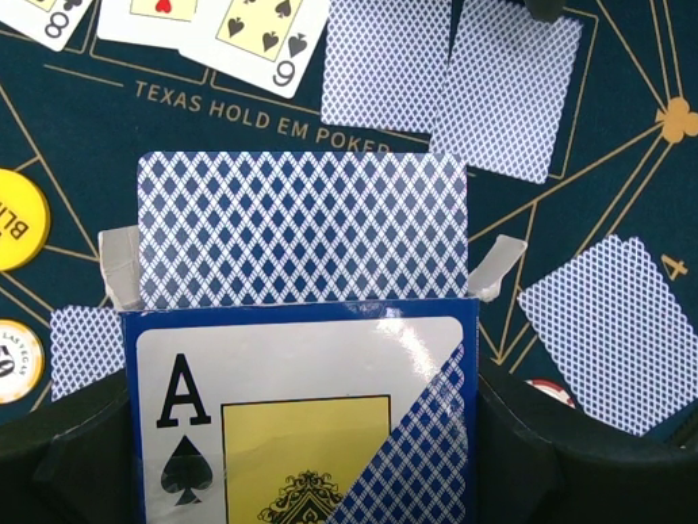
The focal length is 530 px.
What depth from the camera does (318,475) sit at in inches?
3.80

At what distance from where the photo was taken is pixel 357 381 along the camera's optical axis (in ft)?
0.319

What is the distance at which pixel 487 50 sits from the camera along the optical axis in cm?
27.5

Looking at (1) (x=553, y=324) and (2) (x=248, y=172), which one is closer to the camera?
(2) (x=248, y=172)

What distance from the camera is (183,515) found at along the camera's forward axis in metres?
0.094

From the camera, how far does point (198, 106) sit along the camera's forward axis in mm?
267

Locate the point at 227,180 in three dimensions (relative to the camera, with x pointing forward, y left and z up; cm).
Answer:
(10.0, 2.3, 1.5)

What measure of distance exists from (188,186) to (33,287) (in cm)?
20.4

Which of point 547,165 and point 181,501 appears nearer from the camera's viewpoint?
point 181,501

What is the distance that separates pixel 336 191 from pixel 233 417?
0.046 metres

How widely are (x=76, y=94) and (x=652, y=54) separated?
0.979 ft

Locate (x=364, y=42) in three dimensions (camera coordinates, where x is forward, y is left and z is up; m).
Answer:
(0.273, -0.008, 0.112)

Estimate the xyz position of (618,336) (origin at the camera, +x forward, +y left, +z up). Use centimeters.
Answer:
(27.0, -13.8, -3.8)

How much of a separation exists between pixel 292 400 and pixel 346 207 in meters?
0.037

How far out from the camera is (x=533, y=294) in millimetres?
269

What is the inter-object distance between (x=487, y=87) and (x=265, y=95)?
0.113m

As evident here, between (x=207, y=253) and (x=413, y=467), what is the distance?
55 mm

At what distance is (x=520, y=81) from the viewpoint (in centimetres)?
27.6

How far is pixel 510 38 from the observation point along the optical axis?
0.905 feet

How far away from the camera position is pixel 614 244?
10.75 inches

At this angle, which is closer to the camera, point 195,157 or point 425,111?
point 195,157
